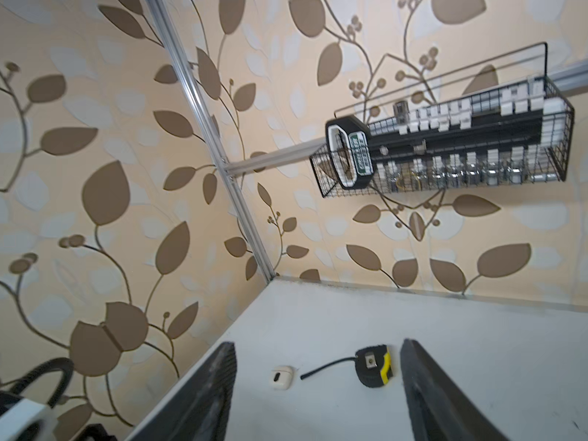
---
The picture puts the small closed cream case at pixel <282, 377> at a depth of 55 centimetres.
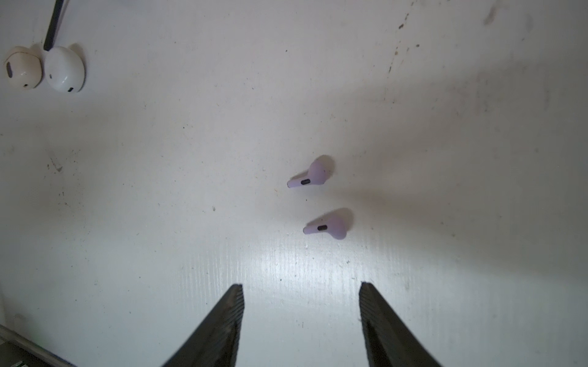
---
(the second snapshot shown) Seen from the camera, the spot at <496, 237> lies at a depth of 12 centimetres.
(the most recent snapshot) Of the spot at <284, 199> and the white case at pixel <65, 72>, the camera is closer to the spot at <284, 199>.
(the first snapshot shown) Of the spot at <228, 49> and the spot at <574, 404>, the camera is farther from the spot at <228, 49>.
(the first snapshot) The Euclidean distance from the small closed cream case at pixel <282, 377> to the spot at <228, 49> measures 79 centimetres.
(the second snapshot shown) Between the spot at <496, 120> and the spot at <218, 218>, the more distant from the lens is the spot at <218, 218>.
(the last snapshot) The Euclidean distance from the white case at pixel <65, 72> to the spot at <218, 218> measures 26 centimetres.
